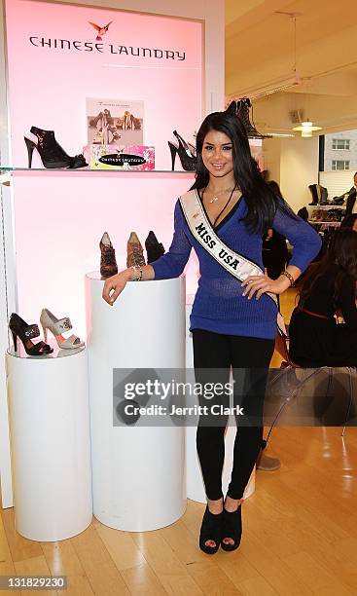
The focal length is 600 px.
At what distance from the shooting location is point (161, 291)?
2.46m

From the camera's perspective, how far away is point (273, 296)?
2.41m

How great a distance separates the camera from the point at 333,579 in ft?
7.35

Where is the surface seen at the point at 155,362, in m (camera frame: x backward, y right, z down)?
(-2.51, -0.10, 0.27)

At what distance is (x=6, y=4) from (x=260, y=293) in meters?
1.74

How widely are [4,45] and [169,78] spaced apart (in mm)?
849

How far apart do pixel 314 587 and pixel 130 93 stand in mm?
2346

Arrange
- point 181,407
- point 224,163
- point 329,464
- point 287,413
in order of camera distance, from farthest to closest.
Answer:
point 287,413
point 329,464
point 181,407
point 224,163

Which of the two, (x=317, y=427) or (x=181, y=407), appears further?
(x=317, y=427)

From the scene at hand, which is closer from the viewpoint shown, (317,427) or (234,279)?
(234,279)

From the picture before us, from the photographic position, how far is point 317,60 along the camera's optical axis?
27.6ft

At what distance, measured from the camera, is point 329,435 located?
362 centimetres

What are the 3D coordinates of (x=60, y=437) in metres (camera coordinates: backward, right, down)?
(-2.49, -0.49, 0.58)

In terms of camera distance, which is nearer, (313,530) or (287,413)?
(313,530)

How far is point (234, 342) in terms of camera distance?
230 cm

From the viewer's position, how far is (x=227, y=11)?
248 inches

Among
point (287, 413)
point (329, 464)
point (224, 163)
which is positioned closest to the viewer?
point (224, 163)

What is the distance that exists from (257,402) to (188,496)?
2.62 ft

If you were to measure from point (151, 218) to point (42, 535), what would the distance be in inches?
63.0

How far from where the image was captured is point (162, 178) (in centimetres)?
310

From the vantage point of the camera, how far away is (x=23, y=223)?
288 centimetres

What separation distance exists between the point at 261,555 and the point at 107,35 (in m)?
2.45

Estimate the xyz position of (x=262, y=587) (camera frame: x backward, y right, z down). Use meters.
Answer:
(-2.20, 0.31, 1.06)
